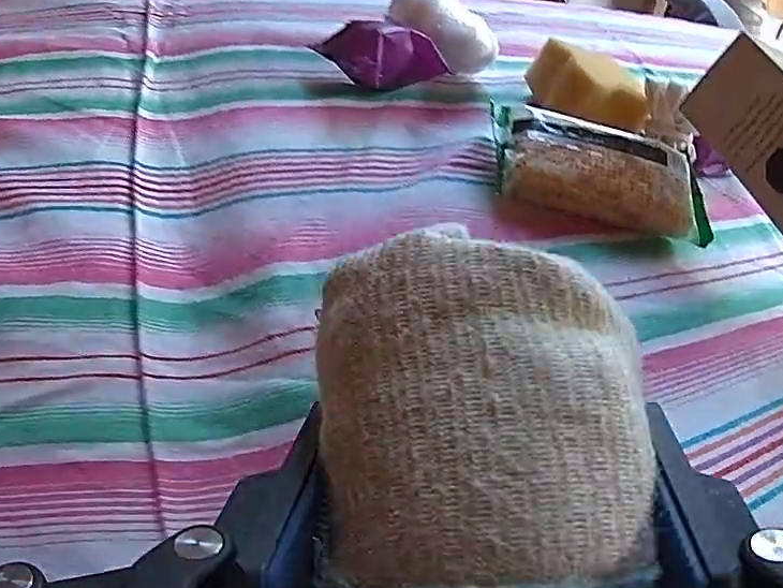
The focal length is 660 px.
Q: the purple packet at (382,55) how wide
A: The purple packet at (382,55) measures 1.4 inches across.
Q: Which is the more faraway one, the purple packet at (382,55) or the striped cloth?
A: In terms of distance to the camera, between the purple packet at (382,55) and the striped cloth the larger belongs to the purple packet.
